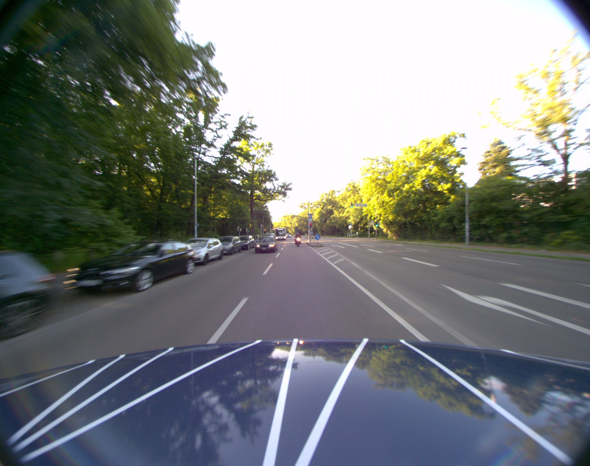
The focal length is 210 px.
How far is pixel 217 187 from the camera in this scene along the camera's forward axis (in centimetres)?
2405

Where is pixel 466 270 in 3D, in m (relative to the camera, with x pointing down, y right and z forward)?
(1.32, 6.36, 7.71)

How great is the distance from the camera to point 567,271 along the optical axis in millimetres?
7090

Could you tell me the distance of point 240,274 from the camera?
28.9ft

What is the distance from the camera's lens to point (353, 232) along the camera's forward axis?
5769 cm

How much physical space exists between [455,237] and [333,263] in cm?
1751

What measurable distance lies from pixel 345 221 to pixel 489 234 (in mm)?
47599

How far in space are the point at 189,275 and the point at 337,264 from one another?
671cm

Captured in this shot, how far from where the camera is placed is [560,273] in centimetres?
679

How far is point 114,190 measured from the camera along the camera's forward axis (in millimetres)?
18093

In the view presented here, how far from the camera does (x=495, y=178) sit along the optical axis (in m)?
13.7

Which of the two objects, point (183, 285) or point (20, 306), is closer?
point (20, 306)

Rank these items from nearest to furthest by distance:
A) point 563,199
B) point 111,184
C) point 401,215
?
1. point 563,199
2. point 111,184
3. point 401,215

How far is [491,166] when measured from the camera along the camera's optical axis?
38.0m

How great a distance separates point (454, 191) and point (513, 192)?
33.5 feet

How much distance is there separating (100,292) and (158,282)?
1810mm

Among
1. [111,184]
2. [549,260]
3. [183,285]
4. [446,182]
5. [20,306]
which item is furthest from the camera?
[446,182]

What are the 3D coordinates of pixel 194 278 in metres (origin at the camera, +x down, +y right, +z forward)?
(1.75, -4.17, 8.47)

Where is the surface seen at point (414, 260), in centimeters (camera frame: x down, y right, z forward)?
(127, 589, 1029)

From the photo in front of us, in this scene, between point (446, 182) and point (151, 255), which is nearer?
point (151, 255)

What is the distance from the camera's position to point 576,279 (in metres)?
5.99

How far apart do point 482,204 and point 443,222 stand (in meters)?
4.32

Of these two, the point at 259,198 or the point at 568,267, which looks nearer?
the point at 568,267
